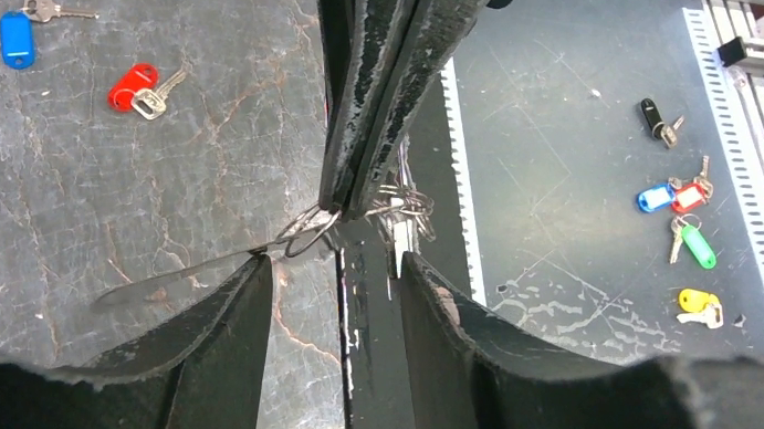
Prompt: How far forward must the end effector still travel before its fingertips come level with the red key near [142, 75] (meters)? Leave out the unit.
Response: 0.246

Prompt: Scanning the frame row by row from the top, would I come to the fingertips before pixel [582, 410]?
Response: Yes

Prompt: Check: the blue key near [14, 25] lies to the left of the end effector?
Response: Yes

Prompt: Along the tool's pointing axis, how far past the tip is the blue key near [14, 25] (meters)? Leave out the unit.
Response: 0.263

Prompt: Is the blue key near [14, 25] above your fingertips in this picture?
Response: Yes

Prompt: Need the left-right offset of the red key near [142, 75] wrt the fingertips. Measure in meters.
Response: left: 0.157

